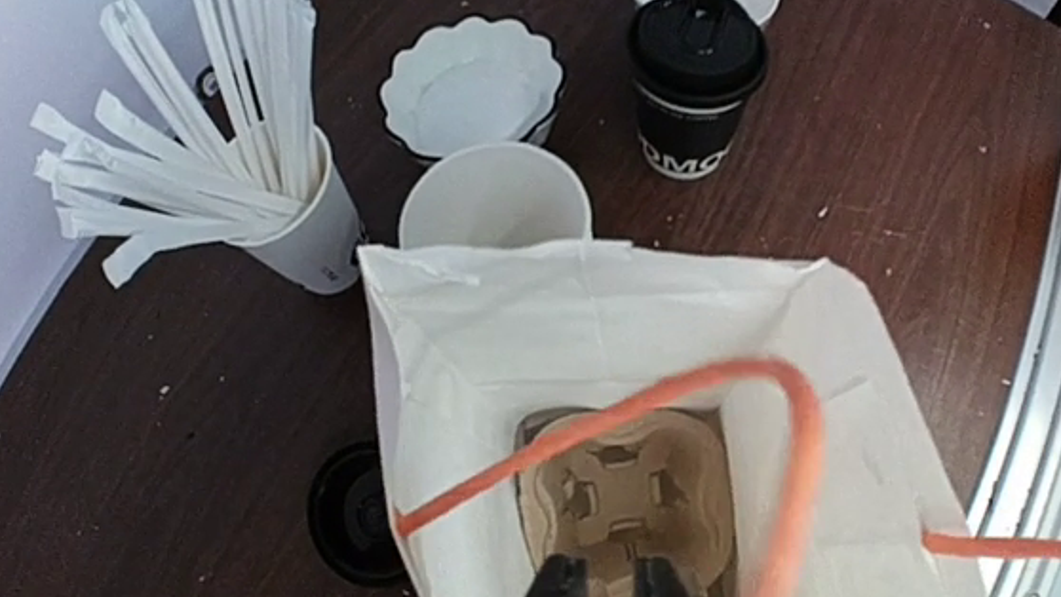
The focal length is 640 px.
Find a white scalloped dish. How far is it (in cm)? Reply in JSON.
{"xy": [478, 80], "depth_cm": 48.9}
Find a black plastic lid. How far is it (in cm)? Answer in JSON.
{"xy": [696, 50], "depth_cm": 35.4}
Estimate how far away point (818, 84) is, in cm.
49.7
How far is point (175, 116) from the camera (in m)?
0.308
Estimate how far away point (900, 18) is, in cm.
53.2
